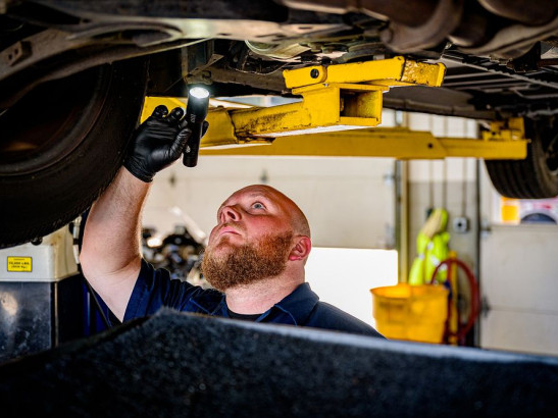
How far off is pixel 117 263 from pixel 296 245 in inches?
24.3

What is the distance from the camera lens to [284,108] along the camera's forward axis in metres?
2.12

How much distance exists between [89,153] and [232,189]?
558 cm

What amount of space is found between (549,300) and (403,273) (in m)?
1.40

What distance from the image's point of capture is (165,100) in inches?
94.2

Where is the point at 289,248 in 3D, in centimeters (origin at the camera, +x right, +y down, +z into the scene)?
(4, 14, 227)

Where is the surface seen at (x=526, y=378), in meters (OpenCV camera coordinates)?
(0.31, 0.21, 0.81)

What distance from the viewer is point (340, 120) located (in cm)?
192

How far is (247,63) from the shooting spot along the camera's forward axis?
6.61ft

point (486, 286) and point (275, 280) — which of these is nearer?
point (275, 280)

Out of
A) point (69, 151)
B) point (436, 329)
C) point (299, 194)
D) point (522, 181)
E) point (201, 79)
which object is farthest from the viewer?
point (299, 194)

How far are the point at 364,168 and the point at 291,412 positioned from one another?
591cm

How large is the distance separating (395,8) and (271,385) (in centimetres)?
62

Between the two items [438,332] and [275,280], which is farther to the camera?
[438,332]

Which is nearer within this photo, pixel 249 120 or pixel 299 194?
pixel 249 120

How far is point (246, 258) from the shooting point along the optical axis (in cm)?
215

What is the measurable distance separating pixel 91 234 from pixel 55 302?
0.64m

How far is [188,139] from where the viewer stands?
5.93 feet

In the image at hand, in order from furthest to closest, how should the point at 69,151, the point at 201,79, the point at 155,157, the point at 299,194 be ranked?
the point at 299,194, the point at 201,79, the point at 155,157, the point at 69,151

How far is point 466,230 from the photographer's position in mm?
6303

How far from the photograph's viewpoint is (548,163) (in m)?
4.29

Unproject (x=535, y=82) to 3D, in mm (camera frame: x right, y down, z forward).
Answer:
(1083, -537, 2732)

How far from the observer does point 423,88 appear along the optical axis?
3.24m
